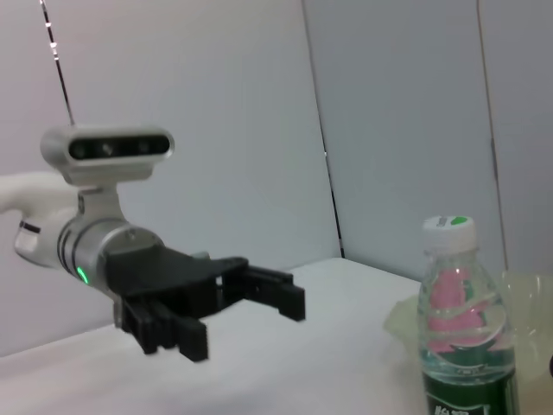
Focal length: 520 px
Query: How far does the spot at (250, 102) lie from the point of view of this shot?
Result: 87.6 cm.
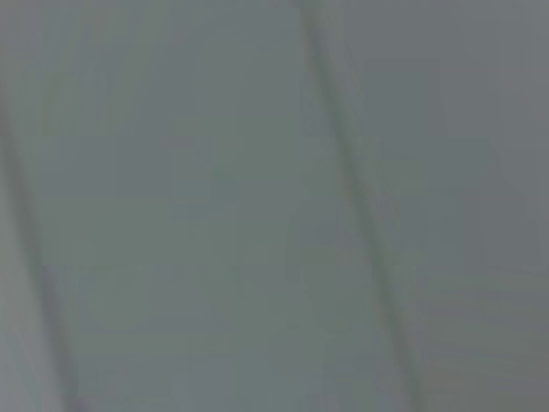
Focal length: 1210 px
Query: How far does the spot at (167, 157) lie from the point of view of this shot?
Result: 76.9 cm.
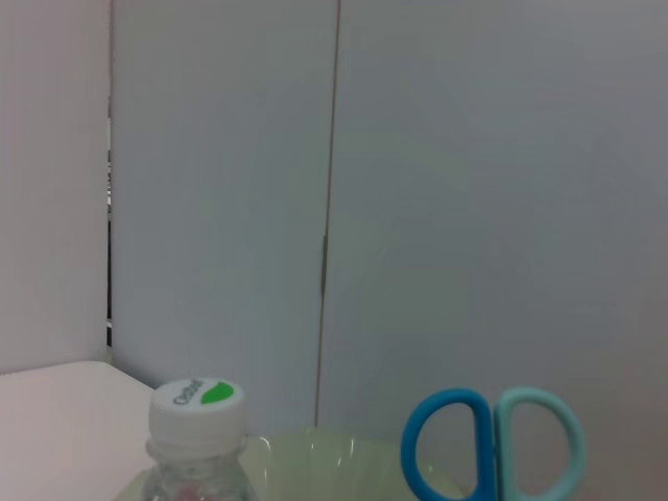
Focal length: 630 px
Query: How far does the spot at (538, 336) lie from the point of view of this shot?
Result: 37.4 cm.
